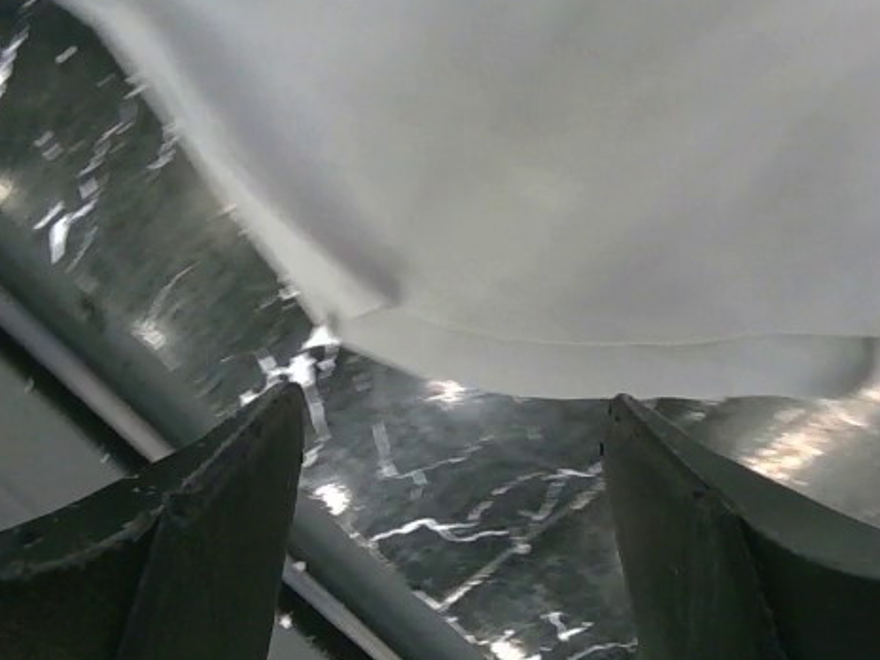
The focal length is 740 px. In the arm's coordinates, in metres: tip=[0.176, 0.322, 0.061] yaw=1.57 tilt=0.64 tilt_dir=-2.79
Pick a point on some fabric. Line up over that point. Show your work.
Fabric: at (644, 123)
Where the gripper would land: (495, 337)
Offset right in the picture ≈ 0.035 m
Offset up in the picture ≈ 0.055 m
Picture right, in the arm's axes = (cos(yaw), sin(yaw)) = (cos(1.57), sin(1.57)) = (0.001, 1.000)
Picture up, in the arm's axes = (-sin(yaw), cos(yaw)) = (-1.000, 0.001)
Move = offset right * picture right + offset up * picture up = 0.035 * (0.001, 1.000) + 0.055 * (-1.000, 0.001) = (-0.055, 0.035) m
Target = tip + move = (0.176, 0.322) + (-0.055, 0.035) = (0.121, 0.357) m
Distance to move = sqrt((-0.055)^2 + 0.035^2) = 0.065 m
Lined up already (within 0.02 m)? 0.065 >= 0.02, so no
